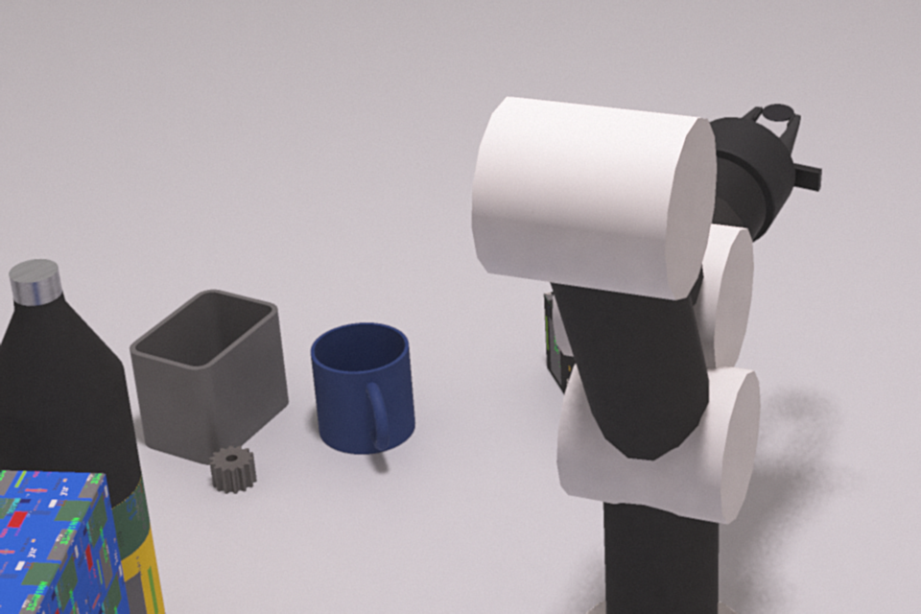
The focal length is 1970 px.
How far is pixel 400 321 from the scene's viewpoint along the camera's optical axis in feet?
5.702

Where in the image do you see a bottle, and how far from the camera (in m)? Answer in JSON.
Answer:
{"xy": [74, 414], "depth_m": 1.204}

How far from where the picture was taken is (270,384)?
159.9 centimetres

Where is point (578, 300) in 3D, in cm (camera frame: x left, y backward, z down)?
(-6.2, -103.7, -0.3)

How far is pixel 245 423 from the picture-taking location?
62.15 inches

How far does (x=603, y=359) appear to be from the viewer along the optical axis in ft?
3.543

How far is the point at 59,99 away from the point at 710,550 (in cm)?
121.6

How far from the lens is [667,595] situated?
122.5 centimetres

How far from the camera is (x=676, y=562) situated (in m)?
1.213

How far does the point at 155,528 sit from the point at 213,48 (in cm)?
94.9

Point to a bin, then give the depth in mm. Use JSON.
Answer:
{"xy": [217, 389], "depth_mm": 1534}

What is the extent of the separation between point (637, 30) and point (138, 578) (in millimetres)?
1192

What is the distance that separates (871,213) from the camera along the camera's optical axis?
6.113 feet

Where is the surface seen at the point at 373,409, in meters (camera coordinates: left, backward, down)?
(0.066, -1.509, 0.078)

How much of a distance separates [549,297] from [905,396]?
11.70 inches

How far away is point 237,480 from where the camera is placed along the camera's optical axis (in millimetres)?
1522

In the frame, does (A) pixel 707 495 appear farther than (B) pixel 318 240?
No
